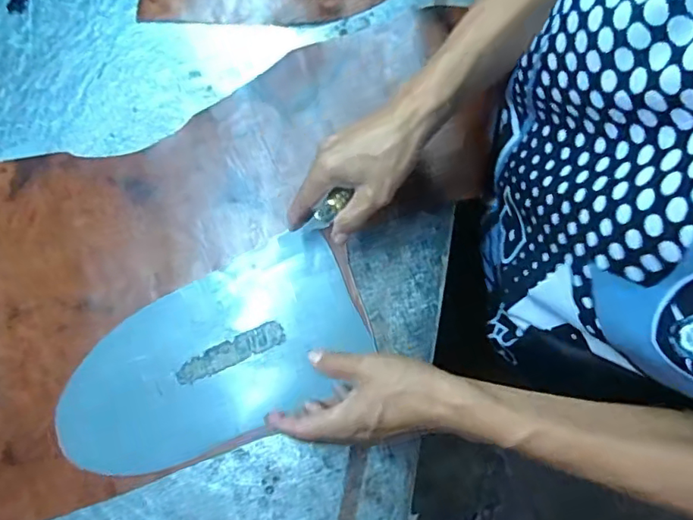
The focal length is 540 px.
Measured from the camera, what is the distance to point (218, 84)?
591mm

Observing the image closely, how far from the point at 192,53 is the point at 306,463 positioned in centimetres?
45.1

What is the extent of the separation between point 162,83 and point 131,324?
26.9 centimetres

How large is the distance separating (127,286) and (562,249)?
16.14 inches

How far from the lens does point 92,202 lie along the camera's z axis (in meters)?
0.574

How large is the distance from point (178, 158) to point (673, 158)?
46.6 cm

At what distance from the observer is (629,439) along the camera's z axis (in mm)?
335

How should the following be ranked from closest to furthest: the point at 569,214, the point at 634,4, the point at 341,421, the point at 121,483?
the point at 634,4 → the point at 569,214 → the point at 341,421 → the point at 121,483

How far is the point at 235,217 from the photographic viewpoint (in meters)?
0.553

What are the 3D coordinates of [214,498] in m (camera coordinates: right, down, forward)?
(-0.120, 0.217, 0.491)

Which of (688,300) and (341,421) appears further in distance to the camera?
(341,421)

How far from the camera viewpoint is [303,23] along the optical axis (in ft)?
1.949

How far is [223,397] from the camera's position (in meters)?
0.510

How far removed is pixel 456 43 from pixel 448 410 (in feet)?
0.905

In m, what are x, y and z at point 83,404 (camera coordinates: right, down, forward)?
(-0.254, 0.140, 0.522)

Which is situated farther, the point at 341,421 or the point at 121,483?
the point at 121,483

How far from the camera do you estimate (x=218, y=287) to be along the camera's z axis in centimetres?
53.2

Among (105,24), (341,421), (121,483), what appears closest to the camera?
(341,421)

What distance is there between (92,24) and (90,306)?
33.6 cm

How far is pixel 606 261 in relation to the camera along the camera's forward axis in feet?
0.975

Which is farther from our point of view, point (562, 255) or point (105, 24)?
point (105, 24)

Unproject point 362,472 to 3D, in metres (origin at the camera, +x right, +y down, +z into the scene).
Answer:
(0.015, 0.190, 0.483)

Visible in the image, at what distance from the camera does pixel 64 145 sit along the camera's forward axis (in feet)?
1.941
